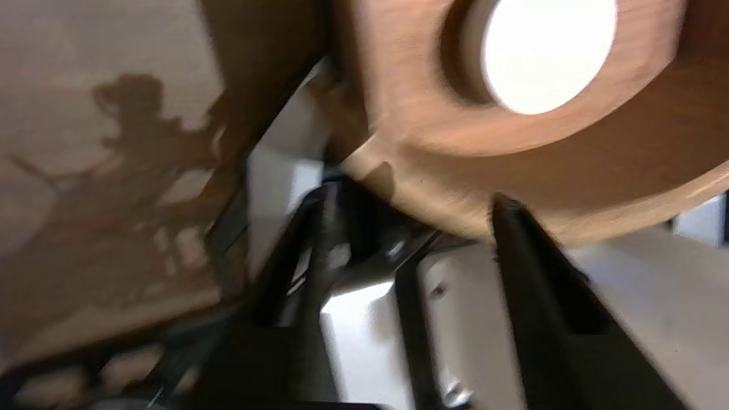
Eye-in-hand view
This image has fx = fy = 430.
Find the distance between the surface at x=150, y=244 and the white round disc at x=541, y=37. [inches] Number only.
30.2
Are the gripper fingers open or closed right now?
Open
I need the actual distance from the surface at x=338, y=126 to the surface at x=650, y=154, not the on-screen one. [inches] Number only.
8.4
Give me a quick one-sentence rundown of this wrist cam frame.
A blurry, tilted view past black gripper fingers shows a curved tan wood-like piece with a bright white round face set in it, white surfaces below, and a brownish panel with a dark figure silhouette on the left.
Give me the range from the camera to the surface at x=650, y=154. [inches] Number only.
10.9
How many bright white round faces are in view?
Just one
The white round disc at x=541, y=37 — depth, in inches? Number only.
9.4
